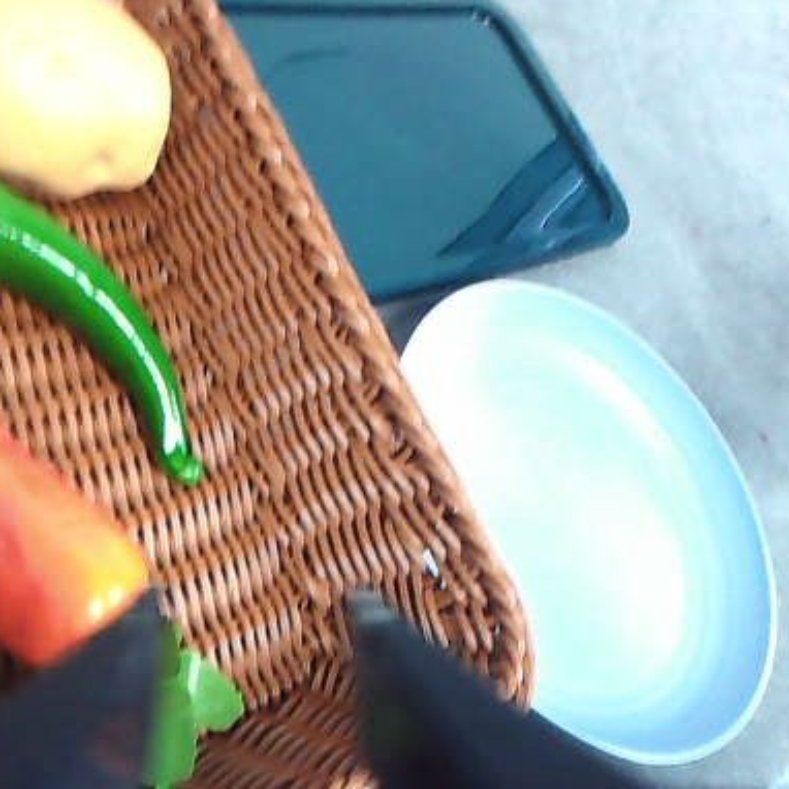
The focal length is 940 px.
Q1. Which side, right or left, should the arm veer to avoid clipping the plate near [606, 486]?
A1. Left

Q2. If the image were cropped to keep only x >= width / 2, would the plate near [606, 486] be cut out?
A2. No

